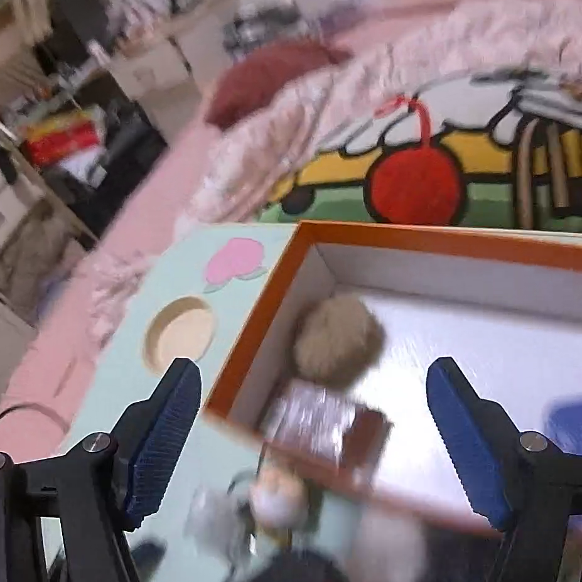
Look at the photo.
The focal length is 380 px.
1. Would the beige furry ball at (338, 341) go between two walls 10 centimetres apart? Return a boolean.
True
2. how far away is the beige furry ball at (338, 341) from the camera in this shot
That's 23.2 centimetres.
